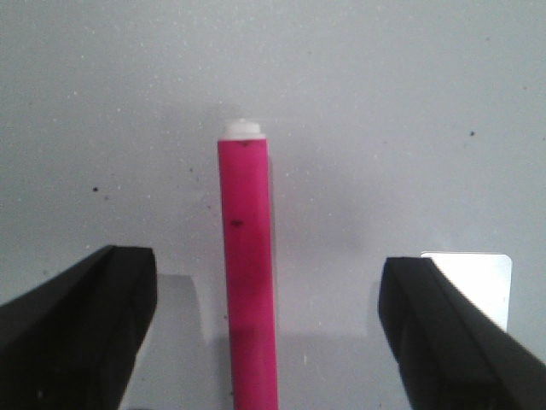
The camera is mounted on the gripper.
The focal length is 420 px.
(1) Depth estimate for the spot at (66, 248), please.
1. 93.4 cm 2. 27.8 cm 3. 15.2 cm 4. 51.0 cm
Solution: 3
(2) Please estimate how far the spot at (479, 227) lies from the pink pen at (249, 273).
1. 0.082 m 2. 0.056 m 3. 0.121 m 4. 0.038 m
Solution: 1
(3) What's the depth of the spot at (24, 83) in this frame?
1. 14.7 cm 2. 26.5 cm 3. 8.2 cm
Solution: 1
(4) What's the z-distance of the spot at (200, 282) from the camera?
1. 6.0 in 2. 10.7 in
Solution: 1
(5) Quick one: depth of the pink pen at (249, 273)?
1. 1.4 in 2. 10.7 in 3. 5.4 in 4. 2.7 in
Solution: 3
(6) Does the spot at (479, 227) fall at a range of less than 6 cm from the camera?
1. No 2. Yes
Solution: 1
